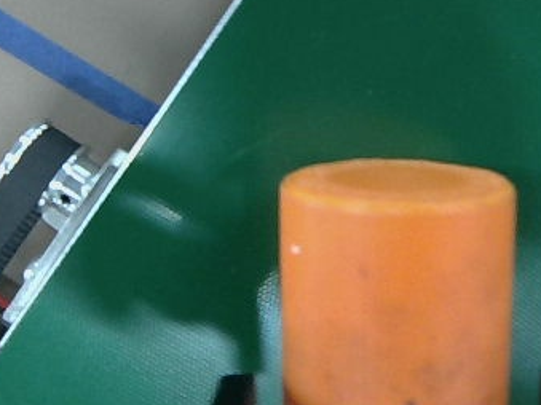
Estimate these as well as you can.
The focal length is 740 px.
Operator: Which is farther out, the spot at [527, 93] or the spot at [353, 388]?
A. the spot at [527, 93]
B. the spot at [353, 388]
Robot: A
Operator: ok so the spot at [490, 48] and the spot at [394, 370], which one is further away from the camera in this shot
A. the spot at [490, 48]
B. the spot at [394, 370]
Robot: A
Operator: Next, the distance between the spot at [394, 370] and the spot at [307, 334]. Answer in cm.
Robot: 1.8 centimeters
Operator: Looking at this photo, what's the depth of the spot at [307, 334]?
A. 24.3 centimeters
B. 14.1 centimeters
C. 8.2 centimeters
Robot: B
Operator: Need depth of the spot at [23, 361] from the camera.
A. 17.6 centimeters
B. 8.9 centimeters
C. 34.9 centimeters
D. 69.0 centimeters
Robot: A
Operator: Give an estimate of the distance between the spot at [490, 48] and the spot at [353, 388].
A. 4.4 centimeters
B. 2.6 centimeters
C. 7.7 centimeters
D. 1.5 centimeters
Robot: C
